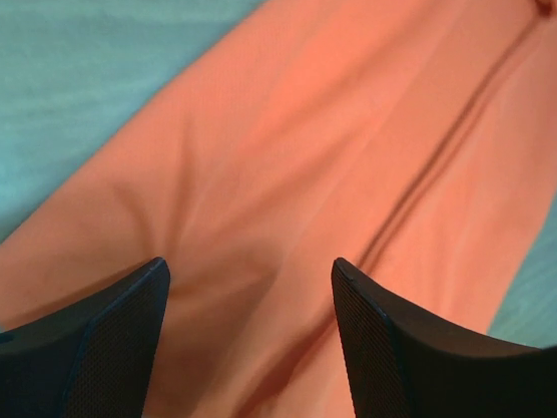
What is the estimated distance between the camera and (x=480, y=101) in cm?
27.0

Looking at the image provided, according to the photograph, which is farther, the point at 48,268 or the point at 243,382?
the point at 243,382

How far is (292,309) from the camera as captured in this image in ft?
0.605

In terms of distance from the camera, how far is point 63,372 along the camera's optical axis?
7.2cm

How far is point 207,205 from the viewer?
16.3 cm

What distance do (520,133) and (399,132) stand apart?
0.440 feet

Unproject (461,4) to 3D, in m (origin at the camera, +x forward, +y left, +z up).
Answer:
(0.263, -0.120, 0.134)

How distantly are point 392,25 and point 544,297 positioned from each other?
0.241m

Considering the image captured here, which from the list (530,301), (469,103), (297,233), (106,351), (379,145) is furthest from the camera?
(530,301)

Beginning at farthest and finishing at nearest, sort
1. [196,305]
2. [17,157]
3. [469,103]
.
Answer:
[469,103] > [196,305] > [17,157]

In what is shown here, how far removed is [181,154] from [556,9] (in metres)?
0.343

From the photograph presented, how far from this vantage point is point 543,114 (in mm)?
317

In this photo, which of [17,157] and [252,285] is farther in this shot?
[252,285]

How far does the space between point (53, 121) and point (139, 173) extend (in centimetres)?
3.4

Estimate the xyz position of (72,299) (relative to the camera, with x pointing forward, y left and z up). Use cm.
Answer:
(13.5, 7.3, -3.2)

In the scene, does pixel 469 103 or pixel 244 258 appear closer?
pixel 244 258

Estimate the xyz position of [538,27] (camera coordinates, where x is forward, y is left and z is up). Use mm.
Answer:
(315, -204, 142)

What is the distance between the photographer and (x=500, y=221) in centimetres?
27.8

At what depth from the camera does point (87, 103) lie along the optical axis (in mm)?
140

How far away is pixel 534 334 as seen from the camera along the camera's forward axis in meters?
0.301

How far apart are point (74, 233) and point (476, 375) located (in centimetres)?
13.1

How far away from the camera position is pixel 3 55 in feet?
0.417

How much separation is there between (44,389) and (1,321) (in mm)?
77
